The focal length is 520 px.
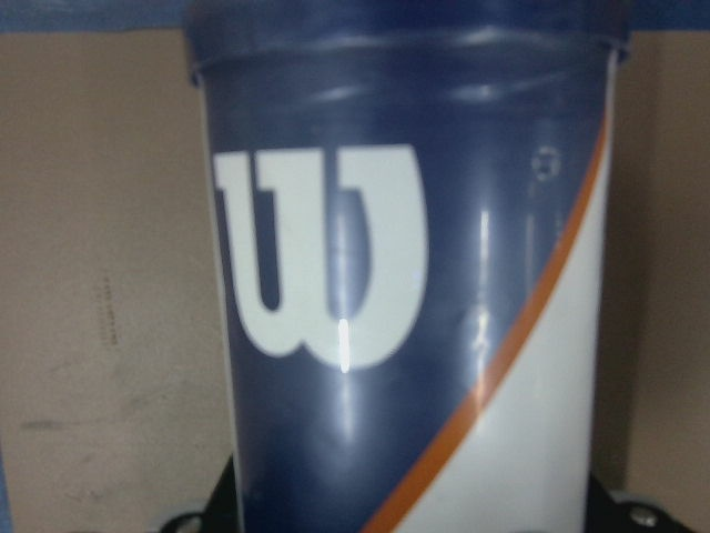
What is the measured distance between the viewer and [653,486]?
157mm

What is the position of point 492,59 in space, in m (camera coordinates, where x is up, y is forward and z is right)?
(0.029, 0.073, 0.019)

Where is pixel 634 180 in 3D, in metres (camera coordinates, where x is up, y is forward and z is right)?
(0.024, 0.138, 0.075)

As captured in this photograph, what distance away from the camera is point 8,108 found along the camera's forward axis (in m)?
0.142

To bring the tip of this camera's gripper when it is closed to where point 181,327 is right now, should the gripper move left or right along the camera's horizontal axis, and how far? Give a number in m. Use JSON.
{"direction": "left", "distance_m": 0.064}

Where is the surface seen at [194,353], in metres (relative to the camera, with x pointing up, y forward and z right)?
(-0.026, 0.154, -0.048)

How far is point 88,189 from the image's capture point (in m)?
0.145

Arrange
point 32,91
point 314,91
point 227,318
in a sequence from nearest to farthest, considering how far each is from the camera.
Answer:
point 314,91 < point 227,318 < point 32,91

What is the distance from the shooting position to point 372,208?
0.076 metres

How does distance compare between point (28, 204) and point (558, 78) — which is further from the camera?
point (28, 204)

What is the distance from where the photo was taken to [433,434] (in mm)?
82

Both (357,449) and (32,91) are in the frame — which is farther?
(32,91)

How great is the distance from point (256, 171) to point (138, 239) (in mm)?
82

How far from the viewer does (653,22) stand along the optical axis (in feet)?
0.426

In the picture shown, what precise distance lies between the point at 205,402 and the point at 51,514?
6.9 cm

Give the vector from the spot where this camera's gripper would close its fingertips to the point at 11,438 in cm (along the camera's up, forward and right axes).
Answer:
(0.4, 0.3, -12.2)

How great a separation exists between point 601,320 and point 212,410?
11.8cm

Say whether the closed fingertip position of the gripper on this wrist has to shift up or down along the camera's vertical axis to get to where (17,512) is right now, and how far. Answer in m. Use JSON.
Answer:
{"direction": "down", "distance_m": 0.023}

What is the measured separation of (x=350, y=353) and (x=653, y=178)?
0.106m

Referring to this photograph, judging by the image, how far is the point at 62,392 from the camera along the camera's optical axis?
6.27 inches

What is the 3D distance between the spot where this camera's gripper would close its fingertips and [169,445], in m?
0.071

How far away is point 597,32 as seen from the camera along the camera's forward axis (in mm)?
83

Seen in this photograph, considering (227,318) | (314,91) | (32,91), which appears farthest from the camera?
(32,91)

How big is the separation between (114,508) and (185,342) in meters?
0.064

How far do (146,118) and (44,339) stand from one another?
7.4 centimetres

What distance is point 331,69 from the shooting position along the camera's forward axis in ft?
0.239

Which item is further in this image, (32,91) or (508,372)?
(32,91)
